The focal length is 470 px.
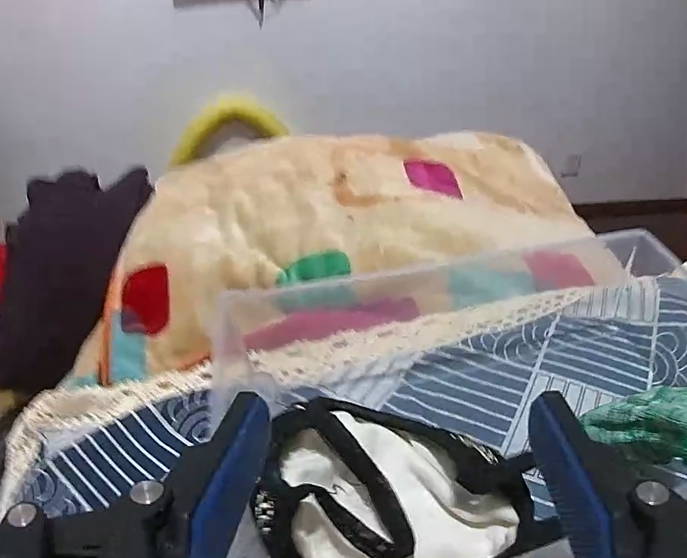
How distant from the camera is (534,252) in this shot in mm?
245

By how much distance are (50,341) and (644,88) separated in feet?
6.88

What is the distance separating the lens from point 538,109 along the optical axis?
1.53 m

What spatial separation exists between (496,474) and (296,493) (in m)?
0.08

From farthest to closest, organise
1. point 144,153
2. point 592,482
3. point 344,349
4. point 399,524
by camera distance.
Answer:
point 144,153 → point 344,349 → point 399,524 → point 592,482

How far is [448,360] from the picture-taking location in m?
0.28

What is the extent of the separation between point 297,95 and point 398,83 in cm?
32.6

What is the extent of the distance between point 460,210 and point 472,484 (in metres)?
0.51

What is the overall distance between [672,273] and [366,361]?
192 mm

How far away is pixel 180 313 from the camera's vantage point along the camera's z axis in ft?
1.75

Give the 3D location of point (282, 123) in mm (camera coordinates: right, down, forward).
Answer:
(-202, -492, 1419)

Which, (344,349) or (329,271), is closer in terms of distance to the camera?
(344,349)

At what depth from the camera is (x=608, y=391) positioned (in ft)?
0.79

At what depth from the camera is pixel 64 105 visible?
122.3 centimetres

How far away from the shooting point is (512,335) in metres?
0.29

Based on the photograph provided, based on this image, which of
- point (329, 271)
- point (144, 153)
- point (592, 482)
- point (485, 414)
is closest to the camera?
point (592, 482)

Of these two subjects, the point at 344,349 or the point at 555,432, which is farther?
the point at 344,349

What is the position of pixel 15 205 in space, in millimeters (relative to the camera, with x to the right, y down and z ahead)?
(-1182, -258, 1349)

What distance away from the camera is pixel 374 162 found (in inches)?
28.27

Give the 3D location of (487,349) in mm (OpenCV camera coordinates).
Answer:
(90, 45, 282)

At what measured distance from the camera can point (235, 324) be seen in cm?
22.9

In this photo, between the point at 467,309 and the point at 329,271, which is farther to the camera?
the point at 329,271

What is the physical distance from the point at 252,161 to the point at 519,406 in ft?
1.92
